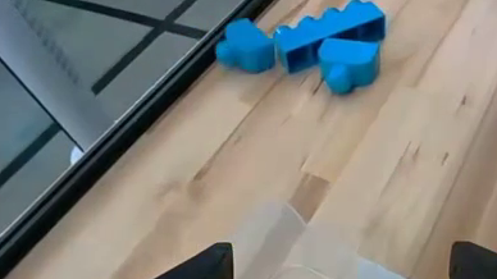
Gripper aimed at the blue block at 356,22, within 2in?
No
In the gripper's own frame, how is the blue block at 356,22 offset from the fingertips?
2.0in to the right; 2.9in up; 16.3in forward
